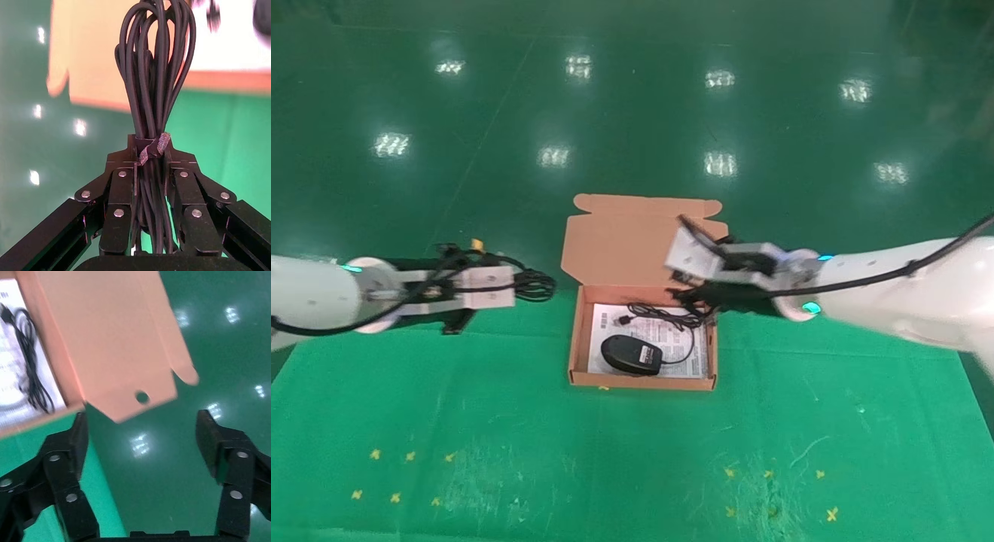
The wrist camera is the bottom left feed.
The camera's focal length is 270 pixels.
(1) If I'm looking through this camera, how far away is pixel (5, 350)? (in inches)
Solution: Roughly 15 in
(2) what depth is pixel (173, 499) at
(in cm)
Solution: Roughly 50 cm
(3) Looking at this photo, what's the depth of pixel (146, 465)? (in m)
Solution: Roughly 0.48 m
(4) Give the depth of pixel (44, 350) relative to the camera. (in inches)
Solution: Roughly 16 in
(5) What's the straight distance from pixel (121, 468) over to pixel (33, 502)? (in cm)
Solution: Roughly 35 cm
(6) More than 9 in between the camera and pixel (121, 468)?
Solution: Yes
